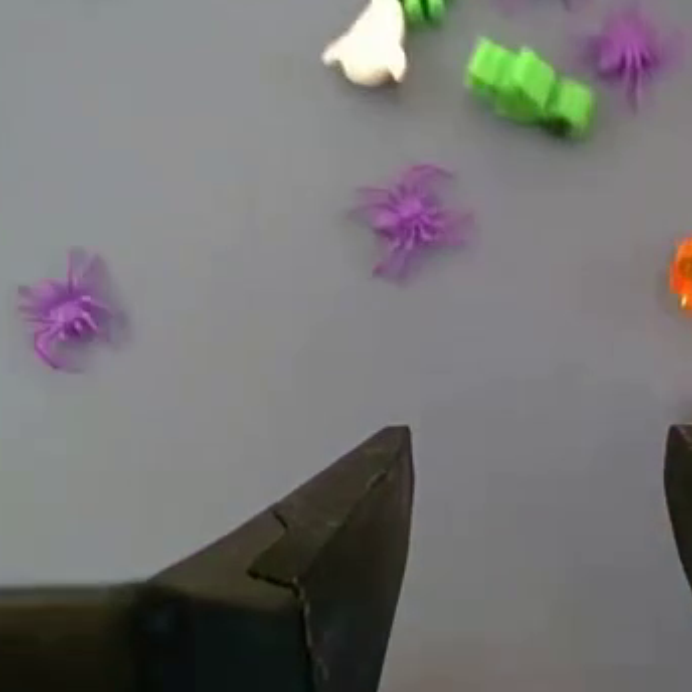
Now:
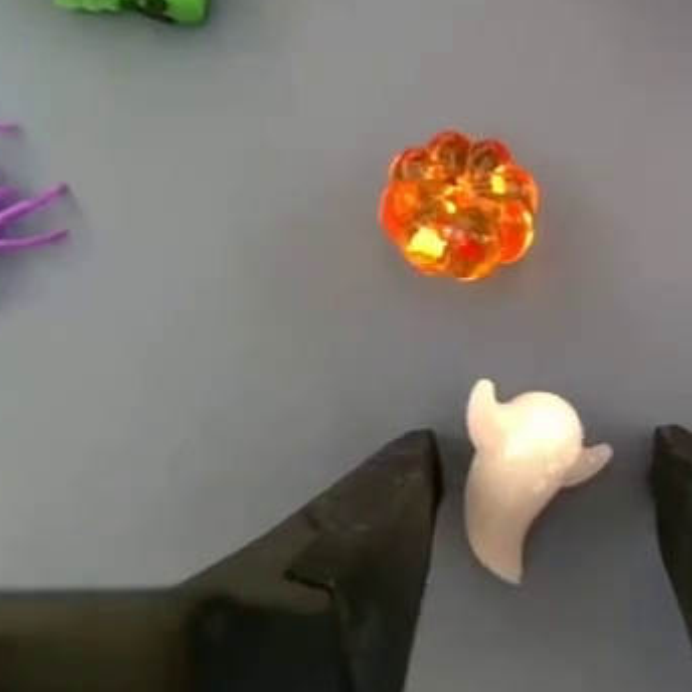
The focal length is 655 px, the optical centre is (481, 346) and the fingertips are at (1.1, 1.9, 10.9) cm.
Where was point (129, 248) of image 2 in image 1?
[502, 258]
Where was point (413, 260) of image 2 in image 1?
[682, 304]
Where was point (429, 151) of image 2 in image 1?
out of view
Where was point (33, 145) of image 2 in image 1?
[460, 188]
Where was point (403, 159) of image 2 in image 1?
[690, 241]
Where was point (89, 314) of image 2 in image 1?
[468, 291]
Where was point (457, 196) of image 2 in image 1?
out of view
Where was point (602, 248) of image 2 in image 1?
out of view
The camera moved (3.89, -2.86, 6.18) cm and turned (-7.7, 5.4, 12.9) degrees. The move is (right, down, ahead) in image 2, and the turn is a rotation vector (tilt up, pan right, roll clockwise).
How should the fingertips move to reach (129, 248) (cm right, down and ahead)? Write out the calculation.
Same point in image 1: (502, 258)
Lens distortion: small
Corrected for the turn = (502, 258) rotated by (7.7, -5.4, -12.9) degrees = (409, 171)
Disparity in x = 409 - 129 = 280 px
Pixels from centre = 409 - 481 = -72 px
Depth = (focal length * move right - pixels from centre * move ahead) / disparity = (655 * 3.89 - (-72) * 6.18) / 280 = (2547.95 - (-444.96)) / 280 = 2992.91 / 280 = 10.7 cm
Right of the camera = (x - centre x) * depth / focal length = (129 - 481) * 10.7 / 655 = -5.8 cm
Down from the camera = (y - centre y) * depth / focal length = (248 - 346) * 10.7 / 655 = -1.6 cm
From the fingertips = (right, down, depth) - fingertips = (-5.8, -1.6, 10.7) - (1.1, 1.9, 10.9) = (-6.9, -3.5, -0.2) cm
Between the fingers? no
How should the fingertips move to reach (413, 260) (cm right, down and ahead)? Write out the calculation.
Same point in image 1: (682, 304)
Lens distortion: small
Corrected for the turn = (682, 304) rotated by (7.7, -5.4, -12.9) degrees = (596, 180)
Disparity in x = 596 - 413 = 183 px
Pixels from centre = 596 - 481 = 115 px
Depth = (focal length * move right - pixels from centre * move ahead) / disparity = (655 * 3.89 - 115 * 6.18) / 183 = (2547.95 - 710.7) / 183 = 1837.25 / 183 = 10.0 cm
Right of the camera = (x - centre x) * depth / focal length = (413 - 481) * 10.0 / 655 = -1.0 cm
Down from the camera = (y - centre y) * depth / focal length = (260 - 346) * 10.0 / 655 = -1.3 cm
From the fingertips = (right, down, depth) - fingertips = (-1.0, -1.3, 10.0) - (1.1, 1.9, 10.9) = (-2.1, -3.2, -0.9) cm
Between the fingers? no
